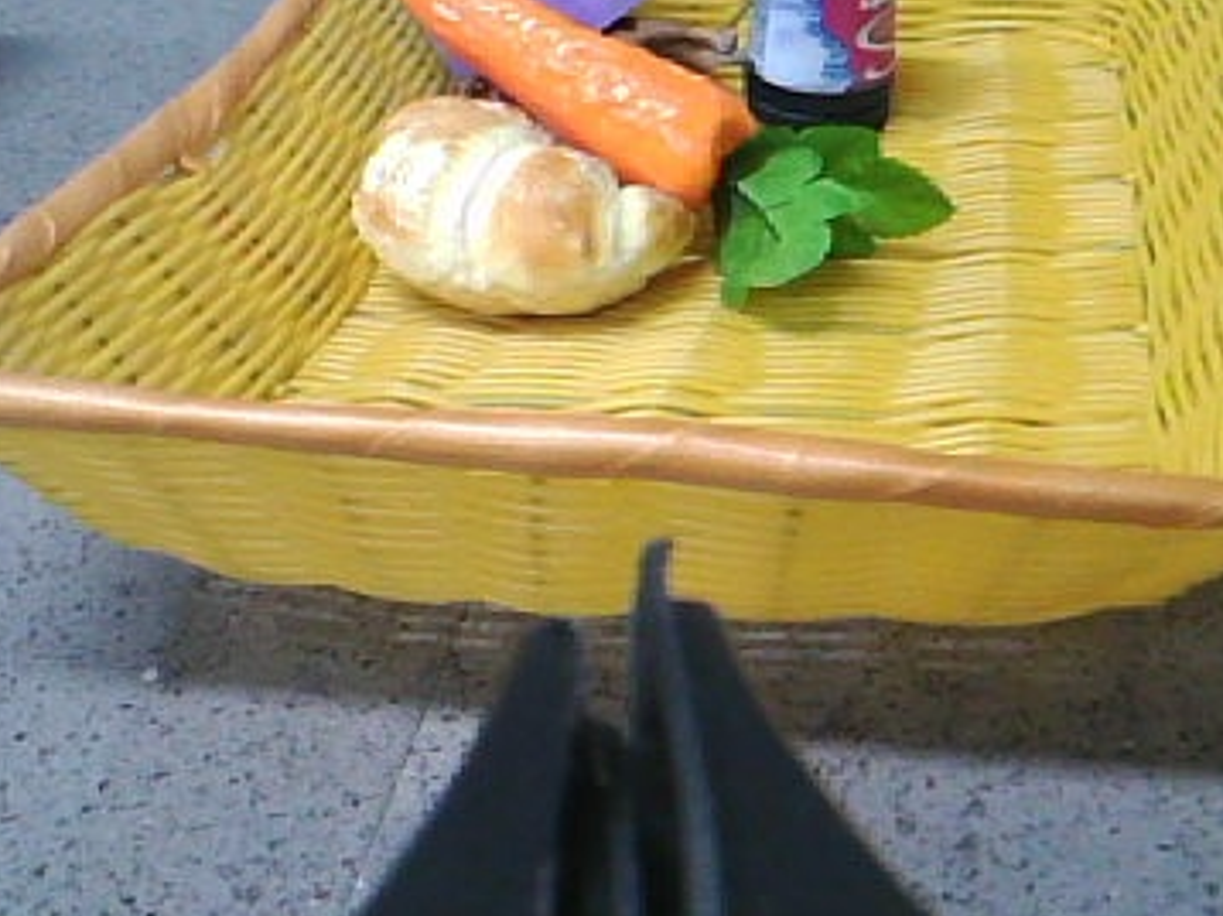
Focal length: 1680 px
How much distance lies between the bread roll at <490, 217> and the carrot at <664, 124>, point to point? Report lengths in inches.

2.6 inches

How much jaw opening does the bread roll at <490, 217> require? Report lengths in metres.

0.049 metres

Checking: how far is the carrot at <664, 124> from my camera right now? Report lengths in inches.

18.4 inches

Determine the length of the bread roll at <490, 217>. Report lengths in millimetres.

78 millimetres

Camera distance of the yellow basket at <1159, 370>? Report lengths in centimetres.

40.6 centimetres

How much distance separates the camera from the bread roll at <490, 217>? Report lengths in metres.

0.428 metres

